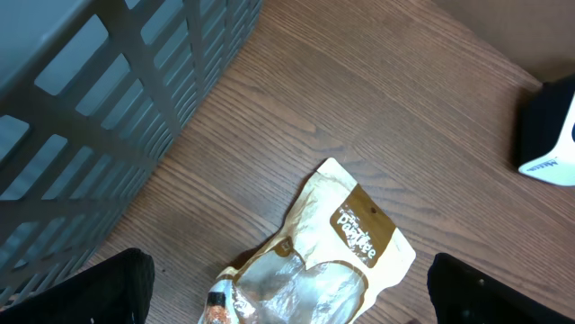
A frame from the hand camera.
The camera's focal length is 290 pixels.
the beige snack pouch side-to-side offset (m; positive means right): 0.050
axial distance tip to the beige snack pouch (m): 0.152
